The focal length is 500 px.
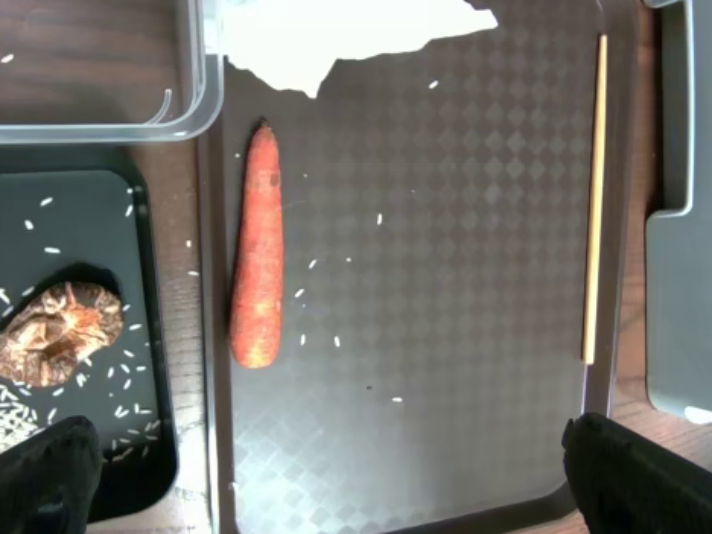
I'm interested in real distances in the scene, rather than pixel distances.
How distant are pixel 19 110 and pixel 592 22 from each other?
36.9 centimetres

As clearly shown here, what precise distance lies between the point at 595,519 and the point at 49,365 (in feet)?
0.808

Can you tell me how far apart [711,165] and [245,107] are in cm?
31.8

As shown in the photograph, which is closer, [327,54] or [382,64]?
[327,54]

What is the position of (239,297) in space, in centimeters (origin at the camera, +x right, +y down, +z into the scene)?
(-6.6, 1.7, 27.5)

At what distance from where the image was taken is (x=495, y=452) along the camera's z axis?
371mm

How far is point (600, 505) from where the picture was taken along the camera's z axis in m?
0.086

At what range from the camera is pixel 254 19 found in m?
0.247

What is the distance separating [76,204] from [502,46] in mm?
281

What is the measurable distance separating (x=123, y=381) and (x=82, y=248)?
7.7 centimetres

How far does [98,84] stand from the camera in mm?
252

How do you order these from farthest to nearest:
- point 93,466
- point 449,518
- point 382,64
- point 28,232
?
point 449,518, point 382,64, point 28,232, point 93,466

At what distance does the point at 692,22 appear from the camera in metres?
0.349

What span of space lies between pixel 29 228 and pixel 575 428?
0.868 ft

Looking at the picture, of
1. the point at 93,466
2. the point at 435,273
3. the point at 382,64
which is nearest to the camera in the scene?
the point at 93,466

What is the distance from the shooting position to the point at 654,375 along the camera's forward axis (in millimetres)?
410

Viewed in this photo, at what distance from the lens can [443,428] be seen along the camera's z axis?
1.157 feet

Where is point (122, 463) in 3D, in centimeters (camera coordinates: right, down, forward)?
(-13.5, 11.3, 27.8)

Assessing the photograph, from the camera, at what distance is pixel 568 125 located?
0.358 meters

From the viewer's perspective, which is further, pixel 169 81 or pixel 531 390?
pixel 531 390

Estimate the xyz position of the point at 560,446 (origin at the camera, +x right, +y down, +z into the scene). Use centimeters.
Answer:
(16.0, 14.1, 39.3)

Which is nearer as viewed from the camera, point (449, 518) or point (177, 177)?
point (177, 177)

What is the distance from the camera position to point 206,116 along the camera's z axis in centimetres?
18.8
